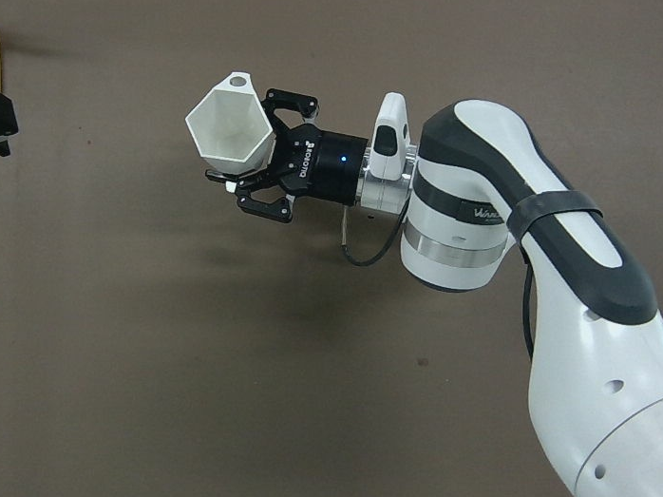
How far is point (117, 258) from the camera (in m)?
0.848
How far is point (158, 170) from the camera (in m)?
0.854
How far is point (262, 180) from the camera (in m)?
0.712
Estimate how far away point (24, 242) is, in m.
0.843
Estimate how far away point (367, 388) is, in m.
0.833
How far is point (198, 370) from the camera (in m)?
0.835
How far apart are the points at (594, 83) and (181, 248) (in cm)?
59.6
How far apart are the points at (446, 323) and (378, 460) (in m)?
0.196
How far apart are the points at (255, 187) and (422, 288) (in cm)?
26.8
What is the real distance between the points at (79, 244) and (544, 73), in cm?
66.1
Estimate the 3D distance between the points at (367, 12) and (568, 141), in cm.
32.0
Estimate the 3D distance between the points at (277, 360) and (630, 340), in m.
0.495
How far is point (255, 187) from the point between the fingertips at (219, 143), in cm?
6.7
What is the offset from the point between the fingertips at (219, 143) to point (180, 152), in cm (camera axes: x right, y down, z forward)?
-6.7, -0.1, 11.5
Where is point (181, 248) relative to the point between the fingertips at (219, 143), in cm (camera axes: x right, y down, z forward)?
-6.4, 12.6, 10.5
